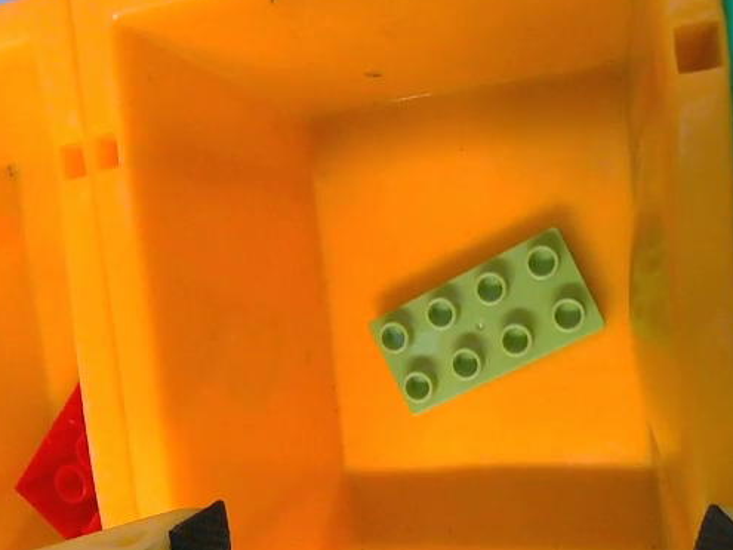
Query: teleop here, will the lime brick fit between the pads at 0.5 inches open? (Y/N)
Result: N
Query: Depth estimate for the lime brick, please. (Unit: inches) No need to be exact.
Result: 7 inches
